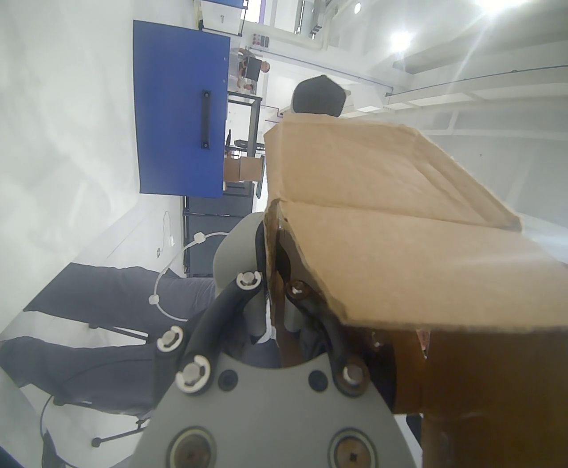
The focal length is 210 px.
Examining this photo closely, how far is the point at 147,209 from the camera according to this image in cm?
250.6

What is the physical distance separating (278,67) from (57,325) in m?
5.866

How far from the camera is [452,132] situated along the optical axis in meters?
4.483

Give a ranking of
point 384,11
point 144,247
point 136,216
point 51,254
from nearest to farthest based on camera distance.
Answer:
point 51,254
point 136,216
point 144,247
point 384,11

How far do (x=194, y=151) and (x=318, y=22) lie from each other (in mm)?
6346

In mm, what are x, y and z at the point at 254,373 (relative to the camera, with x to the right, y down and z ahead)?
(-6, 41, 61)

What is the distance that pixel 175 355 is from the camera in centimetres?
6.6

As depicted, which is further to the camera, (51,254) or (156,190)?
(156,190)

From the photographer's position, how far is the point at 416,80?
474.9 centimetres

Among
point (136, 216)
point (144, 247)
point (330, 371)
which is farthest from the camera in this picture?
point (144, 247)

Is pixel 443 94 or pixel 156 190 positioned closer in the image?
pixel 156 190

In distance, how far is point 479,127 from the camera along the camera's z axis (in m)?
4.058

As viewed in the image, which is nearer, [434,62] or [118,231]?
[118,231]

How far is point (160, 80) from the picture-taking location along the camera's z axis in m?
0.470

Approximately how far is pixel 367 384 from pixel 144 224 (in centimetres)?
282.1

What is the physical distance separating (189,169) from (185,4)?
4856mm

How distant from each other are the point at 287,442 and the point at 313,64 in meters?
6.044

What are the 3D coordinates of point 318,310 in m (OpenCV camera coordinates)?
(0.017, 0.030, 0.082)

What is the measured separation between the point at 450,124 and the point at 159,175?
6174mm

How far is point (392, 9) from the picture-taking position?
154.43 inches

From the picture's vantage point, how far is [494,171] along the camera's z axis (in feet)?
12.635

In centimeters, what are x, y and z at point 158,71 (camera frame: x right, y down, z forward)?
(-27.0, -37.2, 46.3)

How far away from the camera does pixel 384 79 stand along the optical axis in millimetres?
4863
